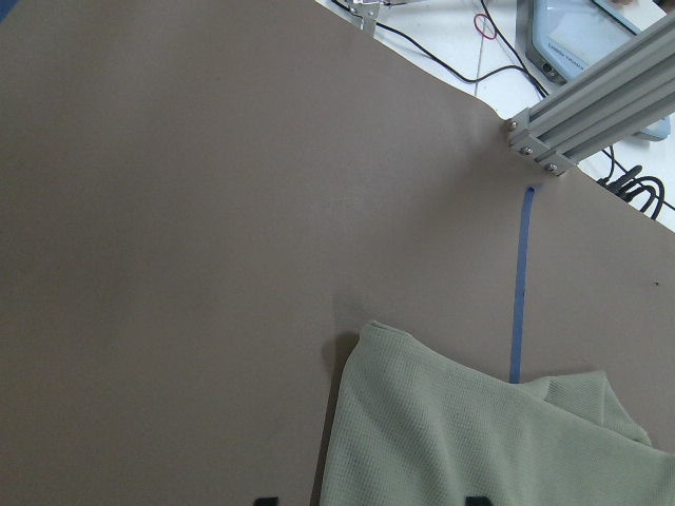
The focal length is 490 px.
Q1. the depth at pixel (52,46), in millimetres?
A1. 280 mm

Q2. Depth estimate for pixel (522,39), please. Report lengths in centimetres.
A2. 72.4 cm

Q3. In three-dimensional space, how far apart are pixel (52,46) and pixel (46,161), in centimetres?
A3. 7.3 cm

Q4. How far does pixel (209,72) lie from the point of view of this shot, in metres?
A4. 0.324 m

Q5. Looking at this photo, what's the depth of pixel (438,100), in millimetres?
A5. 424 mm

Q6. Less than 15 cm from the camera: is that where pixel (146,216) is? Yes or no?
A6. no

